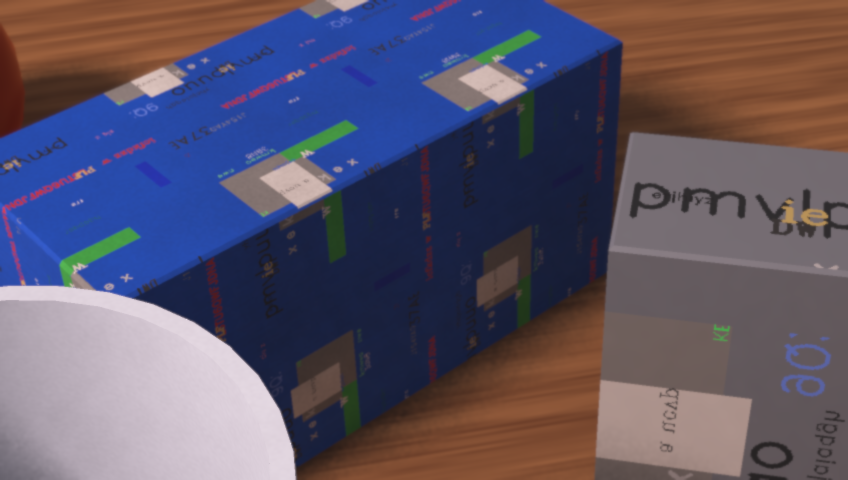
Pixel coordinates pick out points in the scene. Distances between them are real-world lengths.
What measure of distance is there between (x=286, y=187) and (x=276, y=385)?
4.4 centimetres

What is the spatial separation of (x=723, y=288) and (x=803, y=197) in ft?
0.08

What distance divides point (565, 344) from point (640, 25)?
15.5cm

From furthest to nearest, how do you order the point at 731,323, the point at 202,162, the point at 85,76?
the point at 85,76
the point at 202,162
the point at 731,323

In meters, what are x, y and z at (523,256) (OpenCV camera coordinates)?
(0.024, 0.004, 0.347)

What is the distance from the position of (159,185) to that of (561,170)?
0.10 m

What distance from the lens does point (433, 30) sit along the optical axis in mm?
338

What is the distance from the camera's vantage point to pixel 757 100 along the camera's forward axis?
43.7 cm

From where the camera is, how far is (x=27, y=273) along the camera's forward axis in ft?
0.97

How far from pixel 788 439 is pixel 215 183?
12.4cm

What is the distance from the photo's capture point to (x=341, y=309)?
1.020 ft

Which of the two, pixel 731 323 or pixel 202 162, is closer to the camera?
pixel 731 323

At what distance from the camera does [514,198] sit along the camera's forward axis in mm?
334

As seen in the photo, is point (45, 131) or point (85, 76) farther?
point (85, 76)

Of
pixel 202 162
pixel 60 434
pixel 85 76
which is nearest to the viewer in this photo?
pixel 60 434

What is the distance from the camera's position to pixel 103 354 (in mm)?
204

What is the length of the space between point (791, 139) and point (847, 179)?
150 millimetres

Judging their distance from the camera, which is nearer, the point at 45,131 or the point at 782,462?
the point at 782,462

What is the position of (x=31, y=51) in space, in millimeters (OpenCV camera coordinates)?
(-127, -61, 472)

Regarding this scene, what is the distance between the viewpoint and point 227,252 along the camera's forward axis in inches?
11.01

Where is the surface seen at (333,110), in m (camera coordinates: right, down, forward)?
(-0.020, -0.028, 0.314)

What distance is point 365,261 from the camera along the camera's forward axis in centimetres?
30.9

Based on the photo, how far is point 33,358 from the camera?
20.7 cm
